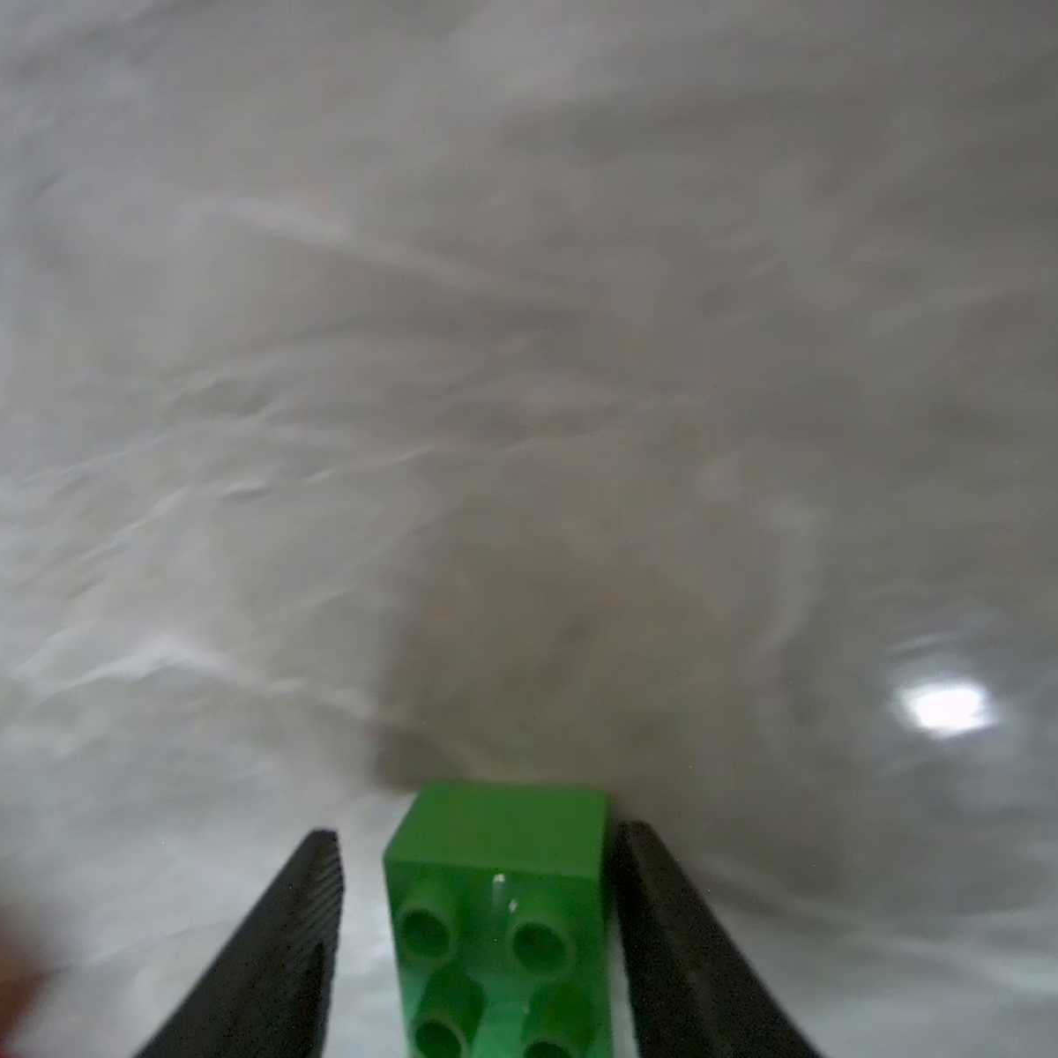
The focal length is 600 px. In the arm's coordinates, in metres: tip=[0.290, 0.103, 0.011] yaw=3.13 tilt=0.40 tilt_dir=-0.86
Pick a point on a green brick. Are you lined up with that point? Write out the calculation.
Green brick: pixel (502, 918)
Spot straight below the gripper: (477, 865)
Error right in the image ~ 0.007 m
Error up in the image ~ 0.003 m
Image right, in the arm's axes = (cos(yaw), sin(yaw)) = (cos(3.13), sin(3.13)) = (-1.000, 0.012)
Image up, in the arm's axes = (-sin(yaw), cos(yaw)) = (-0.012, -1.000)
Move = error right * image right + error up * image up = 0.007 * (-1.000, 0.012) + 0.003 * (-0.012, -1.000) = (-0.007, -0.003) m
Goal = tip + move = (0.290, 0.103) + (-0.007, -0.003) = (0.283, 0.100) m
Distance to move = sqrt((-0.007)**2 + (-0.003)**2) = 0.008 m
Lined up (within 0.02 m)? 0.008 < 0.02, so yes
